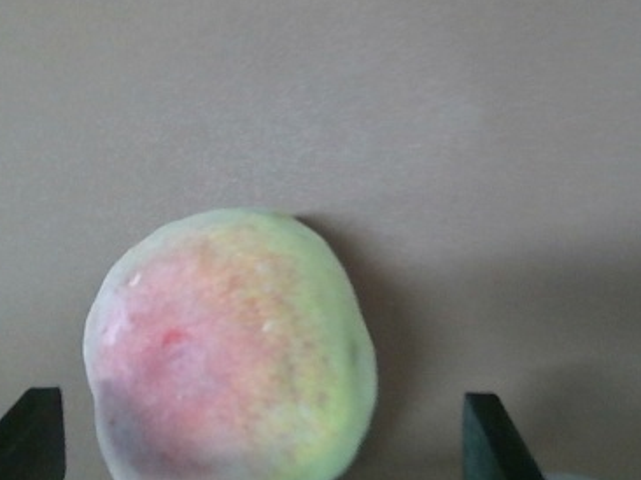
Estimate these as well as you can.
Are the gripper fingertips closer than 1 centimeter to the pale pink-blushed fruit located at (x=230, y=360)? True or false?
False.
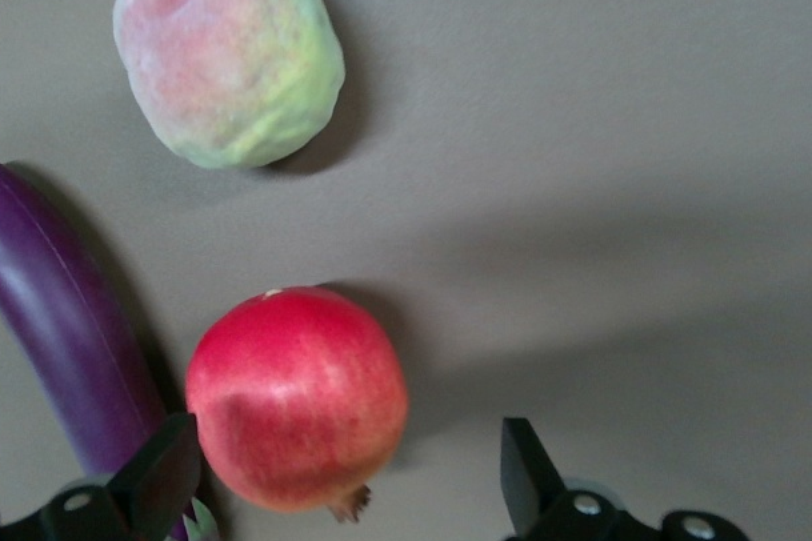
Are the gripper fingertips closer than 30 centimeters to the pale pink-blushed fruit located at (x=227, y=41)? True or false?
True.
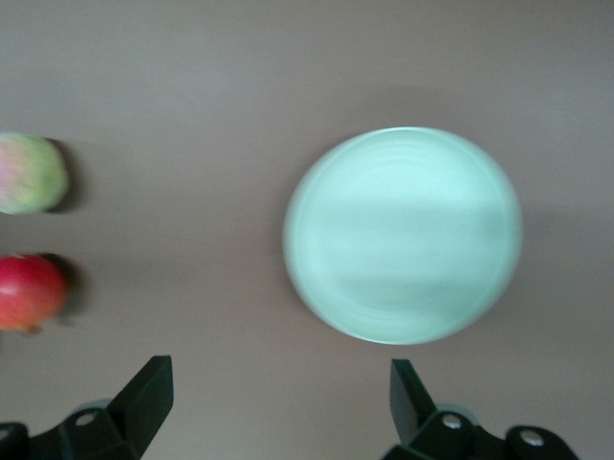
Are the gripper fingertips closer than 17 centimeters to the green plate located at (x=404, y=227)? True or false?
False.
